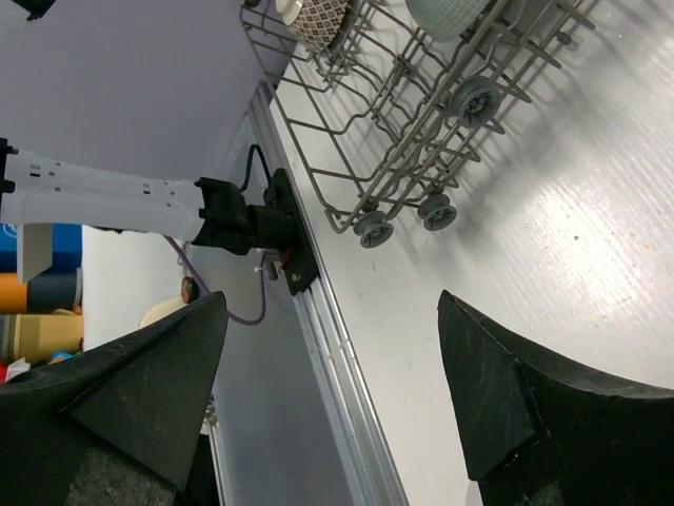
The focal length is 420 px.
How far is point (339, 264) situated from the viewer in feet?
1.719

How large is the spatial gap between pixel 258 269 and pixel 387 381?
13.19 inches

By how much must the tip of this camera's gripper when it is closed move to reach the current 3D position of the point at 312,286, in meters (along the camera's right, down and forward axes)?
(-0.040, 0.030, 0.424)

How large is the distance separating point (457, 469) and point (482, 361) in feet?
1.053

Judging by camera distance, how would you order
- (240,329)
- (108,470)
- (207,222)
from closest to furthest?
(108,470)
(207,222)
(240,329)

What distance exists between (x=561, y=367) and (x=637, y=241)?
0.752 feet

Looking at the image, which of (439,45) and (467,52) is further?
(439,45)

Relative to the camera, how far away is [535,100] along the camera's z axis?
1.046 ft

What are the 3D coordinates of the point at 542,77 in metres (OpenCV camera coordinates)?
(0.151, -0.133, 0.315)

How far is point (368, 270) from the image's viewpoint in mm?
477

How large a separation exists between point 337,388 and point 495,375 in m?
0.449

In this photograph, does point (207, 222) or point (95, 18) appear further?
point (95, 18)

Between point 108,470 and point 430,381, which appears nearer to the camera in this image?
point 108,470

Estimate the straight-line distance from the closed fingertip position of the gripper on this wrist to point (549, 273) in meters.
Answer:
0.220

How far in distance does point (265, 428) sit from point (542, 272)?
1.739 feet

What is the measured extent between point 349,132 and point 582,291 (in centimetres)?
33.3

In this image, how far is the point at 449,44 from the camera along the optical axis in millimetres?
389

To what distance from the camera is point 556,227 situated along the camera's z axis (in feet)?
0.990

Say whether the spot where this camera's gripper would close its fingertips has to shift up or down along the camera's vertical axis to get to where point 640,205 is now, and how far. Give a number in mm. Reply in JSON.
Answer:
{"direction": "up", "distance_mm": 47}

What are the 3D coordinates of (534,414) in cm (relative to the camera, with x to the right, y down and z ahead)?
(3.3, 2.8, 7.1)

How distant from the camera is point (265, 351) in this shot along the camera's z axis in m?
0.683

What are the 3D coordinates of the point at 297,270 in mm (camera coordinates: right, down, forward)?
(-68, 28, 593)

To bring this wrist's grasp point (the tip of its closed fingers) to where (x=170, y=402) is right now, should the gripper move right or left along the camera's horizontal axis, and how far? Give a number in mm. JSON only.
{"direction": "left", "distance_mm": 38}

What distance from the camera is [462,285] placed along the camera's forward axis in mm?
368

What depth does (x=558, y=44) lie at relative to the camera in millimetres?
305

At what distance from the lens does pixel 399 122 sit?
1.443 feet

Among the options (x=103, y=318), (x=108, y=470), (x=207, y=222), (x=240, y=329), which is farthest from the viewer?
(x=103, y=318)
